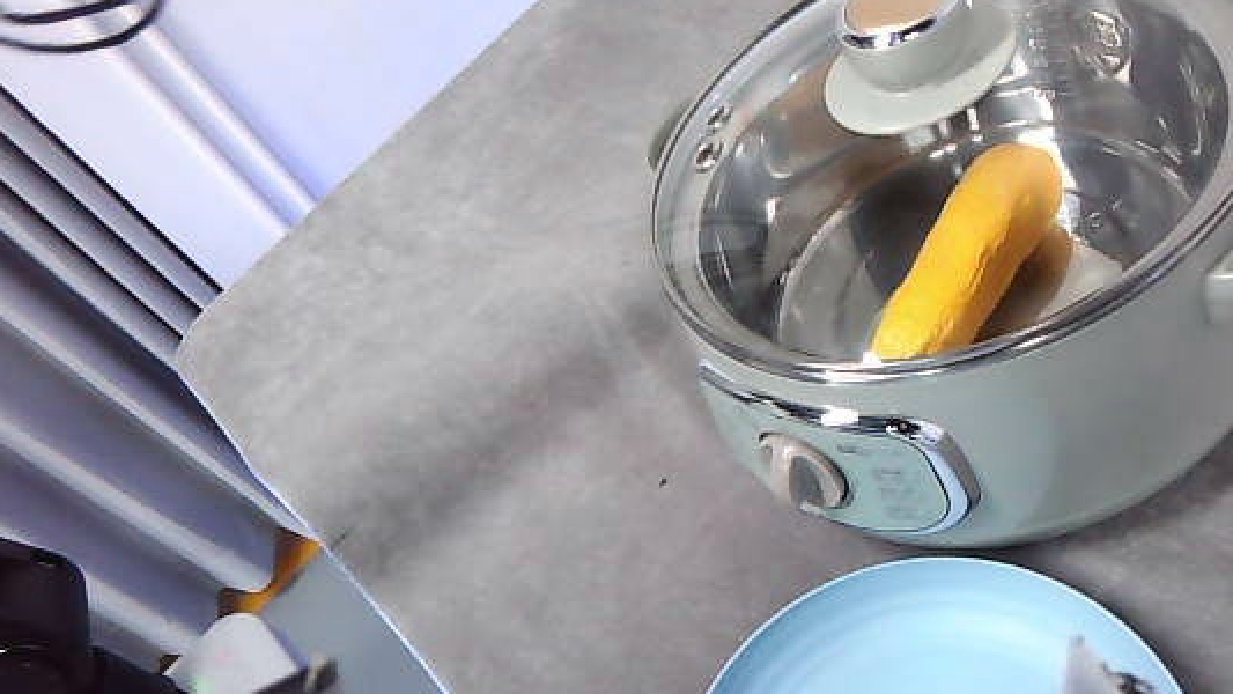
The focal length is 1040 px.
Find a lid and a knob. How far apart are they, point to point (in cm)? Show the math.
Lid: at (1120, 52), depth ≈ 42.8 cm
Knob: at (806, 480), depth ≈ 40.1 cm
Offset in the image plane ≈ 21.8 cm
Depth offset = 42.8 − 40.1 = 2.7 cm
Straight-line distance = √(offset in the image plane² + depth offset²) = √(21.8² + 2.7²) = 22.0 cm
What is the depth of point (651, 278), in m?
0.64
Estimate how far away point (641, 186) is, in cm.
69.5
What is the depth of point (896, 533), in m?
0.42
